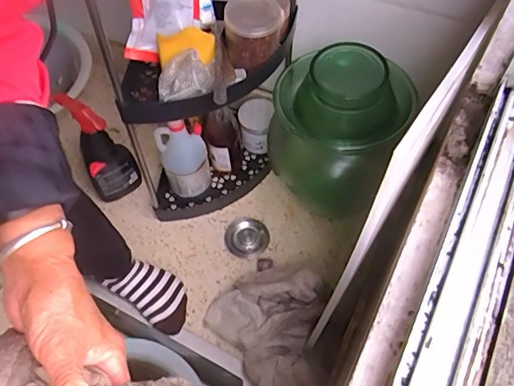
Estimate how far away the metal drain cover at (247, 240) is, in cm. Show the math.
Edge pixels: (223, 238), (270, 238)
True size ≈ 8.8 cm
Size in pixels = 270 − 223 = 47 px
Focal length ≈ 490 px
Distance from the camera = focal length × true size / size in pixels = 490 × 8.8 / 47 = 91.7 cm
